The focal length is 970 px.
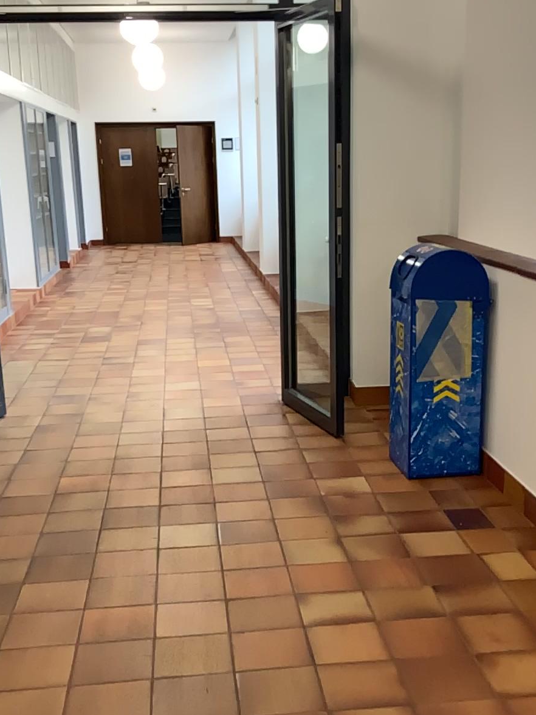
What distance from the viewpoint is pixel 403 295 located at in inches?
183

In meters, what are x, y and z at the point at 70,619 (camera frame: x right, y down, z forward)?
(-0.67, 0.88, 3.23)

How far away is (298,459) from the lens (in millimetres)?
4881

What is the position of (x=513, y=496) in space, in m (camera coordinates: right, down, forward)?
(1.09, 0.62, 4.27)

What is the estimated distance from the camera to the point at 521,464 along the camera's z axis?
422 cm

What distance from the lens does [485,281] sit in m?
4.42

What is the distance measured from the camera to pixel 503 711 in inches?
103

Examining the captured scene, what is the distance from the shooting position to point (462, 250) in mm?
4575

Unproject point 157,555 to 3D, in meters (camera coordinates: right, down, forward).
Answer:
(-0.43, 0.77, 3.74)

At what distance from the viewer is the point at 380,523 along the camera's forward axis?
13.3ft

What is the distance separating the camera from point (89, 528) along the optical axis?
158 inches

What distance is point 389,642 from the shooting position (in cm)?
303
